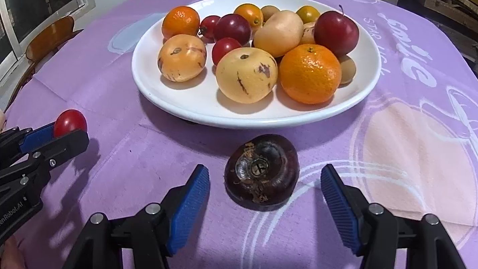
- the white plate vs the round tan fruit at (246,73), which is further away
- The white plate, by depth.
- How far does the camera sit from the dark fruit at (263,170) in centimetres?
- Roughly 11.6 cm.
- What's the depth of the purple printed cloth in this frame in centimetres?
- The depth is 14.9 cm.
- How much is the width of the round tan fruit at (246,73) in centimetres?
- Something like 4.5 cm.
